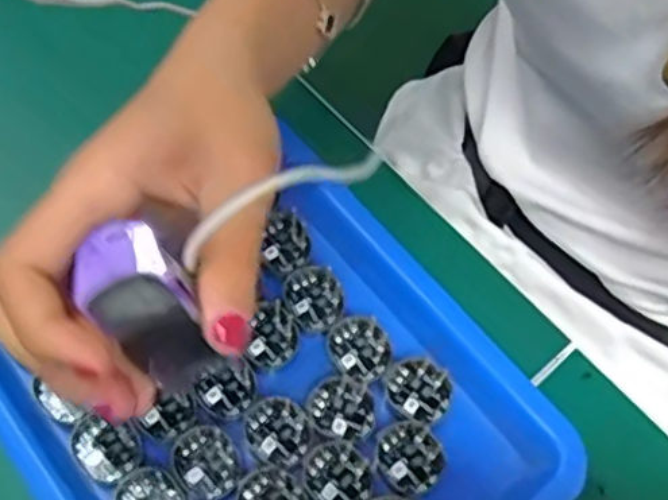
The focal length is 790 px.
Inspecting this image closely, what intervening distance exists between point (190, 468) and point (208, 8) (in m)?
0.177

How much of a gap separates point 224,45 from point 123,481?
0.554 feet

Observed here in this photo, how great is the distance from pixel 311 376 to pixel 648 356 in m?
0.153

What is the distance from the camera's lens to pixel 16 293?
210 millimetres

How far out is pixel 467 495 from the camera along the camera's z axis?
30.6 cm

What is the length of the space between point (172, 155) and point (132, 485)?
0.458 feet

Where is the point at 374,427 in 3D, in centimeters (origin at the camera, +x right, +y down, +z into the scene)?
(1.6, 7.2, 31.9)

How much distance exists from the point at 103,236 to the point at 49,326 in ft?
0.094

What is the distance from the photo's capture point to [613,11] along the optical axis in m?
0.227

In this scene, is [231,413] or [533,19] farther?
[231,413]

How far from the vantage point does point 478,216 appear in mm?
387

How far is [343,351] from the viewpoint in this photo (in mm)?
332

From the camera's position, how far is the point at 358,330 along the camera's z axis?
0.335m

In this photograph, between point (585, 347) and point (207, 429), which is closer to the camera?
point (207, 429)

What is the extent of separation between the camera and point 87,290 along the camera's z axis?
0.208 m

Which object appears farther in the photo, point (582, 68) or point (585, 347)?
point (585, 347)

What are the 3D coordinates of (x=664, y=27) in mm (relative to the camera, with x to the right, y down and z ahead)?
(90, -61, 219)

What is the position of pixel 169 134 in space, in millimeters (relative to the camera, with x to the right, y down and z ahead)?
(-49, -35, 233)

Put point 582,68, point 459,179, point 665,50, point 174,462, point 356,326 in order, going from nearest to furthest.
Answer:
point 665,50 → point 582,68 → point 174,462 → point 356,326 → point 459,179

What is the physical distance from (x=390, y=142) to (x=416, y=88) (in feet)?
0.160

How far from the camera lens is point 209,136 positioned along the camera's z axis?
24.0cm

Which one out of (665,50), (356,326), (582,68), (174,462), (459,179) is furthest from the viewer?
(459,179)

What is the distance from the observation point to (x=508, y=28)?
0.355 metres
